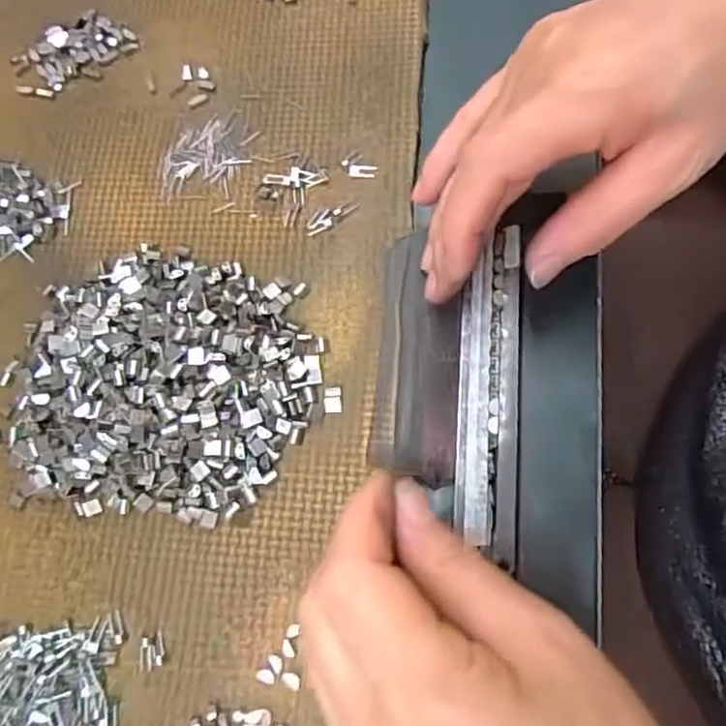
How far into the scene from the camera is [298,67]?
31.1cm

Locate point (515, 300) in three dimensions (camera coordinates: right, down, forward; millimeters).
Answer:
(59, -24, 240)

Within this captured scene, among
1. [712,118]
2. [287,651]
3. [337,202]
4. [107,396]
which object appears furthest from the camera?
[337,202]

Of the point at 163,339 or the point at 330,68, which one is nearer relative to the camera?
the point at 163,339

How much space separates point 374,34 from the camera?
312 mm

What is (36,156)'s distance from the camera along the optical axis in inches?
12.25

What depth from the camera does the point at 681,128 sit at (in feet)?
0.638

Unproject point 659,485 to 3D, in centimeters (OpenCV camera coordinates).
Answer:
(16.4, 6.8, 34.4)

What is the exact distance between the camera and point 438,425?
250 mm

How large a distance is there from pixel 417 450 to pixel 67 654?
0.156 m

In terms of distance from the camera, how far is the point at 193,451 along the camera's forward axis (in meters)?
0.247

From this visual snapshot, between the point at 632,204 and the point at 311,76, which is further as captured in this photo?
the point at 311,76

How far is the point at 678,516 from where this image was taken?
322mm

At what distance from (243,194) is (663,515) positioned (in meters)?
0.270

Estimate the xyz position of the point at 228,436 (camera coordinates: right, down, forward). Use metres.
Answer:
(-0.054, 0.029, 0.249)

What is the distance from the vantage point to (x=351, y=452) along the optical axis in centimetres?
25.1

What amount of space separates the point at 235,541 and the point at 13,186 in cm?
20.6

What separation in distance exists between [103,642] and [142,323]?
0.127 meters

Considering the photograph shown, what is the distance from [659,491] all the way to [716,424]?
0.065m

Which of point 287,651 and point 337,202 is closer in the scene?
point 287,651

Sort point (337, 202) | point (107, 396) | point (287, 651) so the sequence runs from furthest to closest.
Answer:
point (337, 202)
point (107, 396)
point (287, 651)

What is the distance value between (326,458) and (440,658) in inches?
4.51

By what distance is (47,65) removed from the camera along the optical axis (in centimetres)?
32.6
